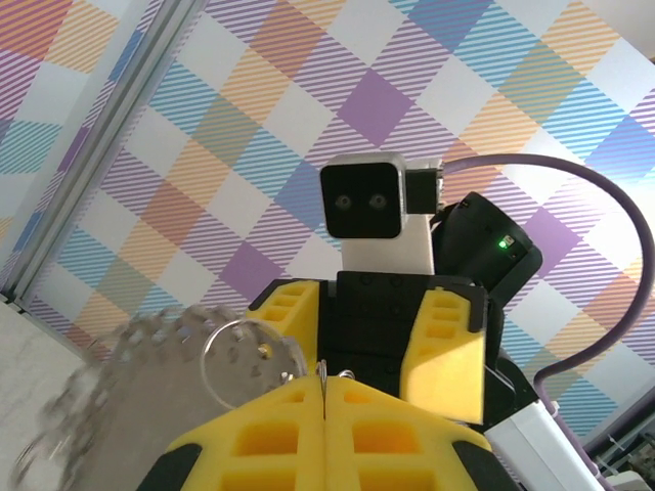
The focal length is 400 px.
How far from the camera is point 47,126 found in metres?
0.571

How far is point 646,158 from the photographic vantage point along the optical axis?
23.85 inches

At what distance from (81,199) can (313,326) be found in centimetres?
68.1

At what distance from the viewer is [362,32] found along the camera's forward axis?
24.12 inches

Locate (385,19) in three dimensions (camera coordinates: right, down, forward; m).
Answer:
(0.097, -0.344, 0.605)

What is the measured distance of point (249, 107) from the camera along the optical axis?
658mm

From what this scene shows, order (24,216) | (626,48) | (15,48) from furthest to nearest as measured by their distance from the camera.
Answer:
(24,216) → (626,48) → (15,48)

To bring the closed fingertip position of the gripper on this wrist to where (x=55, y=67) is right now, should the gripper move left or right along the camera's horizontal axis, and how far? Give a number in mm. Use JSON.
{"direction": "left", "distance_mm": 345}

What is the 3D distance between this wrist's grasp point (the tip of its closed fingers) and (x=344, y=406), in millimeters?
19

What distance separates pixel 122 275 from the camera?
75.3cm

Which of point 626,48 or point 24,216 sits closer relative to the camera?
point 626,48

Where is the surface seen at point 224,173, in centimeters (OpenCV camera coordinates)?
(-16.6, -12.6, 68.8)

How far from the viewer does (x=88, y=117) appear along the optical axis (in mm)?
636

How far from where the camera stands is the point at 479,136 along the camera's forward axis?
627 millimetres

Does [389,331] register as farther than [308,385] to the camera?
Yes

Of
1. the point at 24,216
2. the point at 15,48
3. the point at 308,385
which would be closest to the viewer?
the point at 308,385

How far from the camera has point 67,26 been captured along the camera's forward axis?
487 mm

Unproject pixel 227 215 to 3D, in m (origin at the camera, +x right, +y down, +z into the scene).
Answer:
(-0.165, -0.055, 0.705)

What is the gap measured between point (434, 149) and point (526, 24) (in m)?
0.217

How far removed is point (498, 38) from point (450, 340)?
1.986ft

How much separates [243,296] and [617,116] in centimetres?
66.8

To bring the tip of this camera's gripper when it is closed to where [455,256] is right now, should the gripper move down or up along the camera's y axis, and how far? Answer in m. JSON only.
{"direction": "up", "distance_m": 0.029}

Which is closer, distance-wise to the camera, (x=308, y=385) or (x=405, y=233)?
(x=308, y=385)

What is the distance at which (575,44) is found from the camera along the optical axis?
1.904 ft

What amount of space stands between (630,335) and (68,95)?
3.166ft

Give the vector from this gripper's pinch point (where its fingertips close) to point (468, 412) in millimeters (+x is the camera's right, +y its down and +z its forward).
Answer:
(50, 23, 46)

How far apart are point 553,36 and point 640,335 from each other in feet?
1.669
